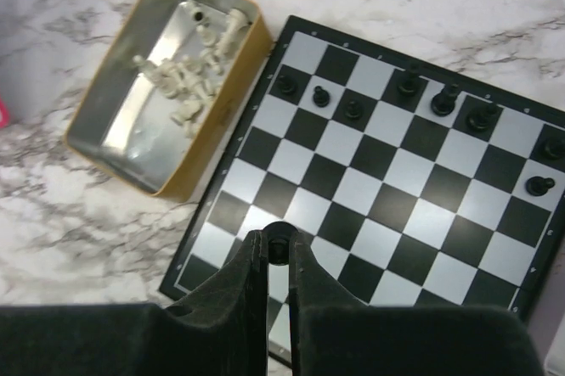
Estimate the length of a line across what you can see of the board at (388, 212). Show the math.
True size ≈ 27.9 cm
Edge pixels: (224, 153), (545, 269)
Apparent size = √((545 − 224)² + (269 − 153)²) = 341 px
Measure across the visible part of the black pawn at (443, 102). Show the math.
True size ≈ 2.8 cm
Edge pixels: (435, 113), (457, 86)
Apparent size = √((457 − 435)² + (113 − 86)²) = 35 px
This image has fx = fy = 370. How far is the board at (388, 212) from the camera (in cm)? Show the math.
Distance from the camera = focal length × true size ÷ apparent size = 370 × 27.9 ÷ 341 = 30.3 cm
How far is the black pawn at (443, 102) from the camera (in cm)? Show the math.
Distance from the camera = focal length × true size ÷ apparent size = 370 × 2.8 ÷ 35 = 29.6 cm
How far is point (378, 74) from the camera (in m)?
0.319
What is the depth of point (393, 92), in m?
0.315
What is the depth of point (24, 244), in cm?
38.5
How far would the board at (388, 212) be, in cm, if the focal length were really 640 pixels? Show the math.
Distance from the camera = focal length × true size ÷ apparent size = 640 × 27.9 ÷ 341 = 52.4 cm
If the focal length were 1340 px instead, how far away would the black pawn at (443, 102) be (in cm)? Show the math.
Distance from the camera = focal length × true size ÷ apparent size = 1340 × 2.8 ÷ 35 = 107.2 cm
